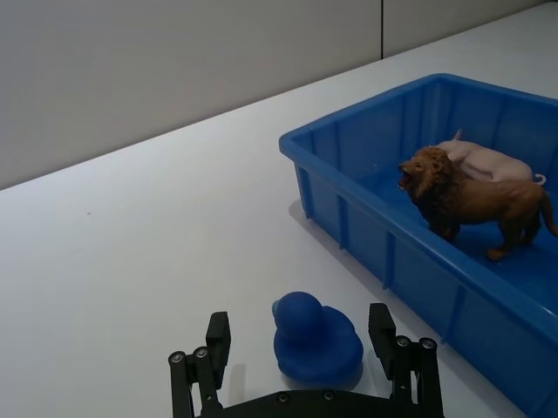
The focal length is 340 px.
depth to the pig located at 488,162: 26.3 centimetres.
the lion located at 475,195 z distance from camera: 20.1 centimetres.
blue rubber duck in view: Yes.
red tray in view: No.
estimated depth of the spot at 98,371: 20.7 centimetres.
